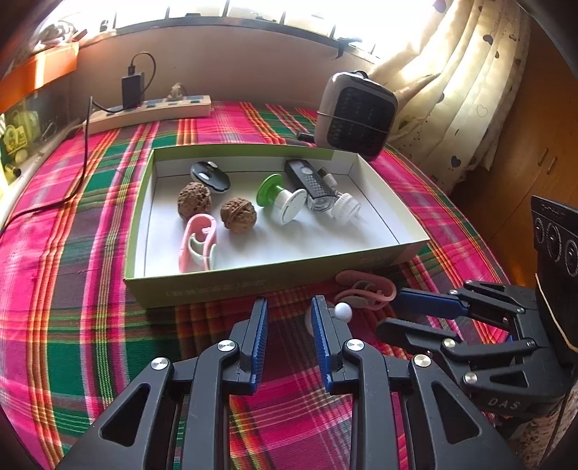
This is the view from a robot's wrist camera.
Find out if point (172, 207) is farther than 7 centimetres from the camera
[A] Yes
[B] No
A
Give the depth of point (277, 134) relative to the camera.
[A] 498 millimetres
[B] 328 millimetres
B
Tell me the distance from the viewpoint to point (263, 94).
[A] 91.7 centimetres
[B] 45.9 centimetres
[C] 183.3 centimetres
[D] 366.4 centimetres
B
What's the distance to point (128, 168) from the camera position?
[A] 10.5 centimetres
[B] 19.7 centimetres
B
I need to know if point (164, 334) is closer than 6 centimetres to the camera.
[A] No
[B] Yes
A
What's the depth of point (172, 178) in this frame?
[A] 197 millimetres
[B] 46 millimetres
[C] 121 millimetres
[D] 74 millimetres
A
